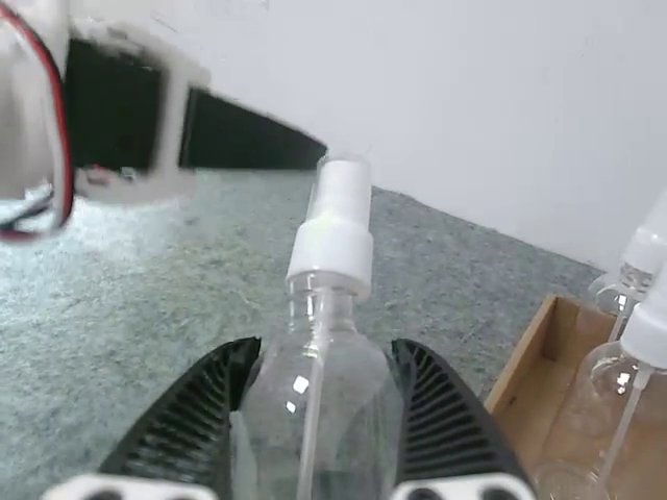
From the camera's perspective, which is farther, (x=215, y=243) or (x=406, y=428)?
(x=215, y=243)

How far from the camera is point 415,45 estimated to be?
1.547ft

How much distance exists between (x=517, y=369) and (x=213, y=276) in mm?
240

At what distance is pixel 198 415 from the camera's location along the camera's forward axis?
0.09 metres

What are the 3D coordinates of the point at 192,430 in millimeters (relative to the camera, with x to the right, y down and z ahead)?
(-27, 31, 82)

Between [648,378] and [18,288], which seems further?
[18,288]

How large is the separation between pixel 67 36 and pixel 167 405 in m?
0.09

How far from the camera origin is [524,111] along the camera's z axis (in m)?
0.43

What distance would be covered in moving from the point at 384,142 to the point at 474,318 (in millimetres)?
255

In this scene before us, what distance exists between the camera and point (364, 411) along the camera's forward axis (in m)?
0.10

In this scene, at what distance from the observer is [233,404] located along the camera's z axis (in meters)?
0.10

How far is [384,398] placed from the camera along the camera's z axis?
0.344ft

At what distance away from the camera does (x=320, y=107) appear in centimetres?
57.7

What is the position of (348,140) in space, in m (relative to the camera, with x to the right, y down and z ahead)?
(0.005, -0.134, 0.565)

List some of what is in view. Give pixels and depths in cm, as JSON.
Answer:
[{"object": "shallow brown cardboard box", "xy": [521, 353], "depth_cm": 25.1}]

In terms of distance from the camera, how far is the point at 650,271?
0.716 feet

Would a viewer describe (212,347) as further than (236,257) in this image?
No

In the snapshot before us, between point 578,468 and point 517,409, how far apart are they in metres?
0.04
